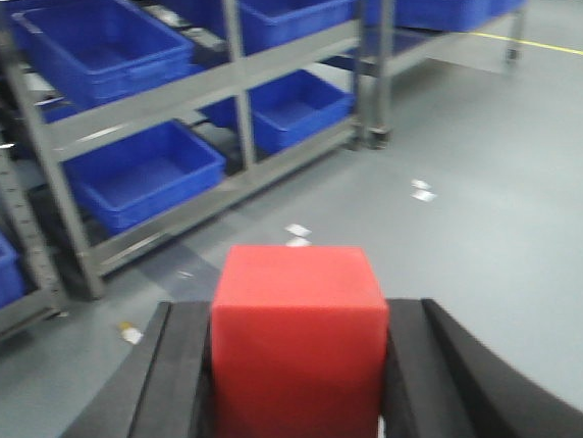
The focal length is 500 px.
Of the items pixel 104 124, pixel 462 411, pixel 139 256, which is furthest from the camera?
pixel 139 256

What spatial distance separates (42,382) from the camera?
4.561 feet

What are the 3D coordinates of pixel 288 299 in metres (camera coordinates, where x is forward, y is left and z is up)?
(0.096, 0.001, -0.015)

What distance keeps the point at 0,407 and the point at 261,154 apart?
1.190 metres

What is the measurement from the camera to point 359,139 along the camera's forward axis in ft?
7.544

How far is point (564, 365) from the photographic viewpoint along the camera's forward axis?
53.59 inches

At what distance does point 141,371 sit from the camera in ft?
0.303

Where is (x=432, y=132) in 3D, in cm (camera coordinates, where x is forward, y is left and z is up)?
(239.7, -66.2, 40.8)

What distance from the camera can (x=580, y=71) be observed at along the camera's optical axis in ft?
9.486

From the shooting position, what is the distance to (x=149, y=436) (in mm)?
82

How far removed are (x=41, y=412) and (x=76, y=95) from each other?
82.9 centimetres

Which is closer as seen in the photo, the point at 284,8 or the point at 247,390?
the point at 247,390

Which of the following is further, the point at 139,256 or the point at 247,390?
the point at 139,256

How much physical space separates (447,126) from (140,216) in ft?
5.052

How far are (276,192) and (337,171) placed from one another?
0.304 m

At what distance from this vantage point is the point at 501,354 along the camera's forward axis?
1344mm

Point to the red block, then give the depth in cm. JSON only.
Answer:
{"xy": [298, 348], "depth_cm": 9.7}

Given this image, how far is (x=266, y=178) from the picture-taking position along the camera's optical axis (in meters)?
1.967
